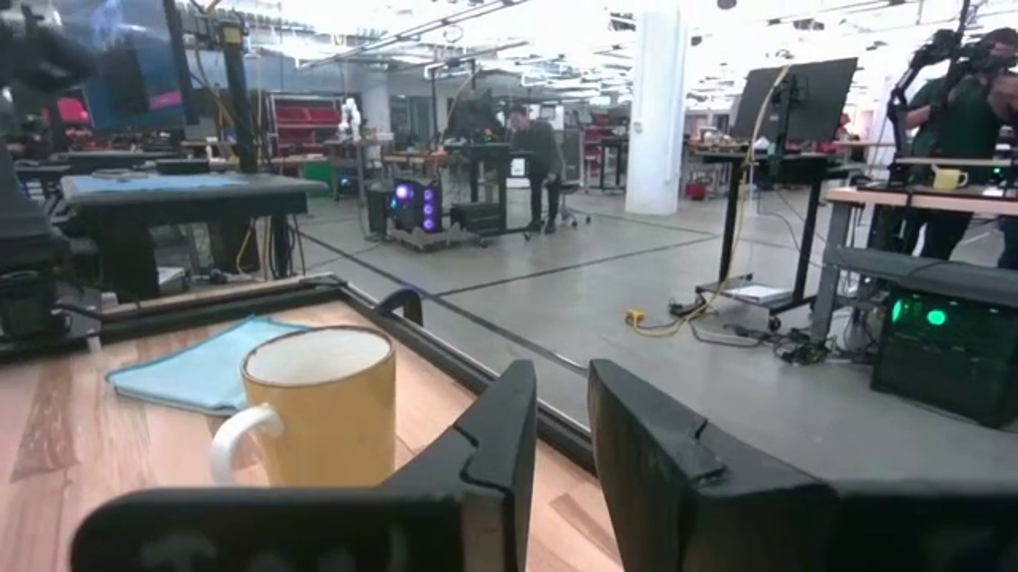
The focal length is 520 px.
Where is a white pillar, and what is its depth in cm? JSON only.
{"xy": [662, 30], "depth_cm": 486.7}
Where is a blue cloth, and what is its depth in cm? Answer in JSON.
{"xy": [193, 382], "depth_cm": 52.9}
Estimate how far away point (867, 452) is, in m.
1.827
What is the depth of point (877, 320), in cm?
254.2
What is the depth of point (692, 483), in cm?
5.8
